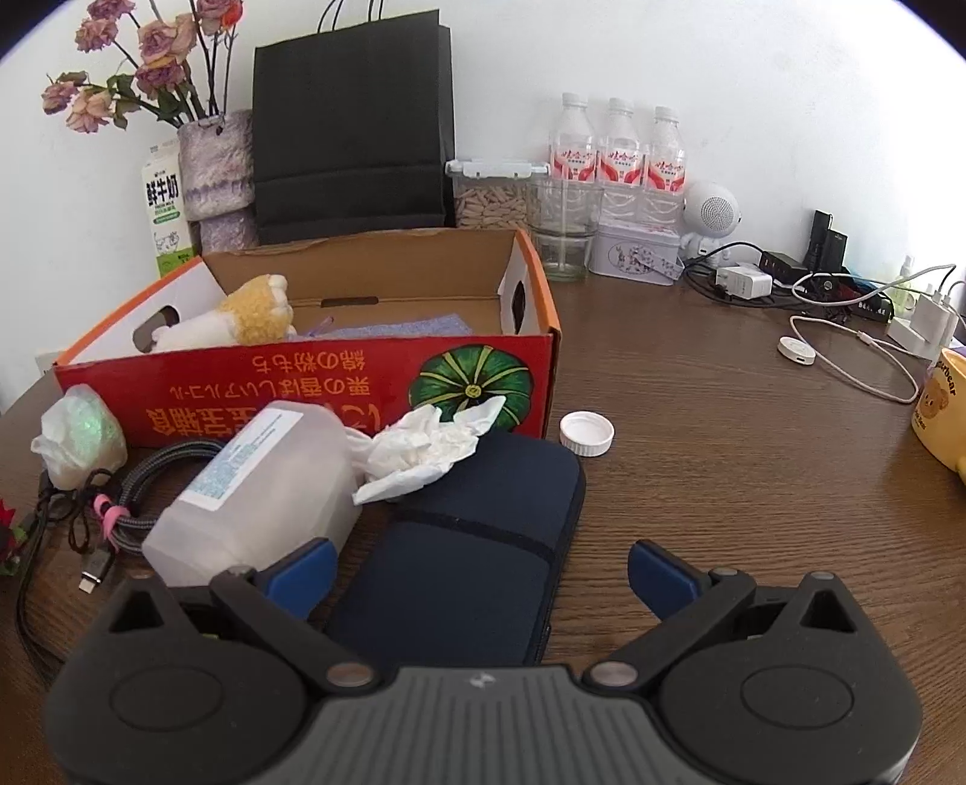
How wide must the gripper open to fit around the white cap located at (585, 432)? (in cm)

~3 centimetres

Which lies at the greater depth: the box located at (632, 252) or the plush toy located at (253, 314)?

the box

